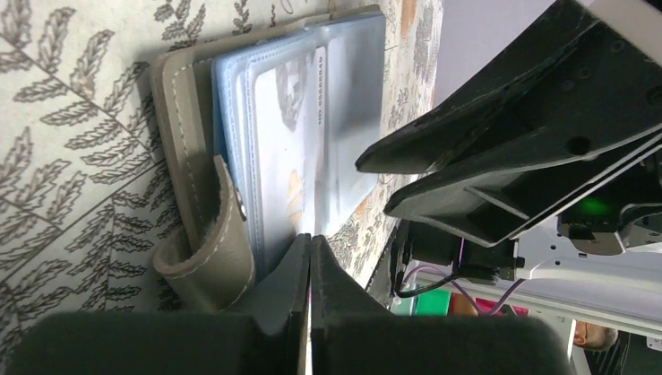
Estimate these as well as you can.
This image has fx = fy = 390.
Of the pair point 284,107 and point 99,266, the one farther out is point 284,107.
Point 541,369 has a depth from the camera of 31 millimeters.
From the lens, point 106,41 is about 69 millimeters away.
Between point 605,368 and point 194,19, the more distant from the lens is point 605,368.
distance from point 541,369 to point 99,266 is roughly 77 millimeters
